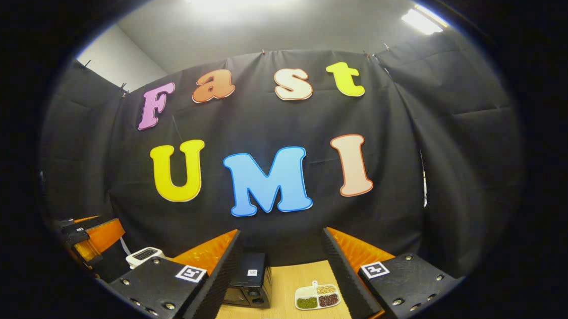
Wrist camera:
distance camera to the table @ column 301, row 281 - 45.5 centimeters
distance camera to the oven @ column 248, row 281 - 31.4 centimeters
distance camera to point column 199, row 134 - 61.5 centimeters
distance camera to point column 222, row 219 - 58.8 centimeters
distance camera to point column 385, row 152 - 63.1 centimeters
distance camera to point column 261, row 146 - 63.0 centimeters
